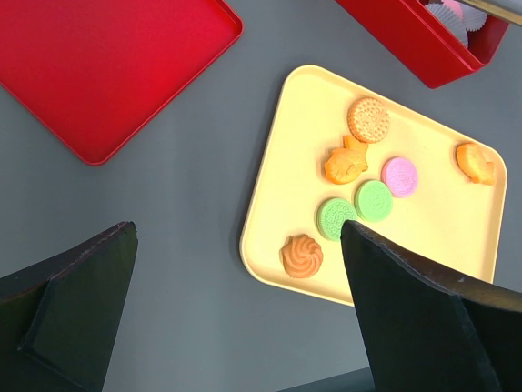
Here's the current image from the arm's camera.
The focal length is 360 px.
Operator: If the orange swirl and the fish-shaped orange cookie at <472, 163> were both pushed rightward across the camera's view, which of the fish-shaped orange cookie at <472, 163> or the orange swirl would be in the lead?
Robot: The fish-shaped orange cookie
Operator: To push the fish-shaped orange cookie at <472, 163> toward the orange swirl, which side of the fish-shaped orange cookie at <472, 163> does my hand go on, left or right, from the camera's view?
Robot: Right
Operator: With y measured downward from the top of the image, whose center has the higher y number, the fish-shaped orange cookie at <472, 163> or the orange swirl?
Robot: The orange swirl
